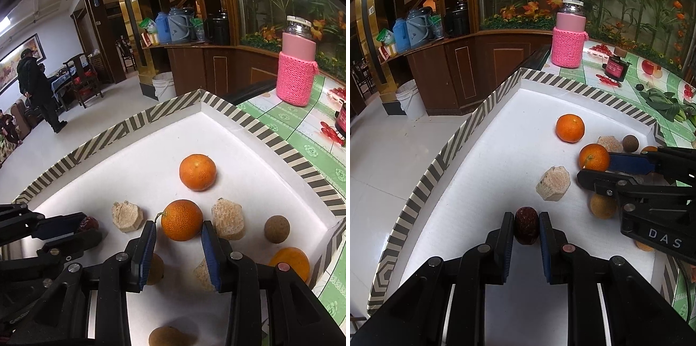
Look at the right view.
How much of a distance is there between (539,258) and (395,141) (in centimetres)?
172.4

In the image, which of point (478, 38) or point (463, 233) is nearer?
point (463, 233)

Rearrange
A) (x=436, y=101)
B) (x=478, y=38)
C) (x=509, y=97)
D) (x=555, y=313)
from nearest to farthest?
1. (x=555, y=313)
2. (x=509, y=97)
3. (x=478, y=38)
4. (x=436, y=101)

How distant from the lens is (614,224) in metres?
0.128

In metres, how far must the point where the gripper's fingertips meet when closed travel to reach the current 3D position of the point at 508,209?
0.015

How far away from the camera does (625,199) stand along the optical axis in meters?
0.086

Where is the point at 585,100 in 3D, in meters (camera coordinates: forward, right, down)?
(0.205, 0.088, -0.103)

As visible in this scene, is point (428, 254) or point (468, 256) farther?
point (428, 254)

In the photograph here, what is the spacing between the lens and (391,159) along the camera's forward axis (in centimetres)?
110.2

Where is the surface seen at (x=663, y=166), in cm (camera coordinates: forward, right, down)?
(10.8, 12.7, -0.7)

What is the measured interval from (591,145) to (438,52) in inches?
51.27

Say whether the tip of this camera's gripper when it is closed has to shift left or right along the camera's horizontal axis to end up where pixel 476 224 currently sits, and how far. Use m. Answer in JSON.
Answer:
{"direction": "left", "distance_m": 0.039}

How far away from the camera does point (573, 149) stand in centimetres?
17.2

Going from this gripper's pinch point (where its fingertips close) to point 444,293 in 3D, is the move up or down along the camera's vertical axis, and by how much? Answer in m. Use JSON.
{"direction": "down", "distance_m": 0.020}

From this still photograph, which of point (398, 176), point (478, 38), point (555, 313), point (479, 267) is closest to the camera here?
point (479, 267)

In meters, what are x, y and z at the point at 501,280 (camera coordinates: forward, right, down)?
(0.064, -0.010, 0.050)

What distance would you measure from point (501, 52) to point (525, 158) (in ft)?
4.000

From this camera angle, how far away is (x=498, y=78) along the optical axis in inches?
47.03

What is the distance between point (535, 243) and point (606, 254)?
0.205ft

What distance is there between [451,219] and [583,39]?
421 mm

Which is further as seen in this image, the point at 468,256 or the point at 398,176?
the point at 398,176

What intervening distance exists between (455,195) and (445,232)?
3.4cm

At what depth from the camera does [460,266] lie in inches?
2.45

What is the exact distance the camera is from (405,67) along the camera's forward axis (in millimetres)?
1115

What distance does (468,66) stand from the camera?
3.459ft

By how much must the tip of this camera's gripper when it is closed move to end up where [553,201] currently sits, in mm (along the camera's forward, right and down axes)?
(9, 25, -12)

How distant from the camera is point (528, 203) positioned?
13.7cm
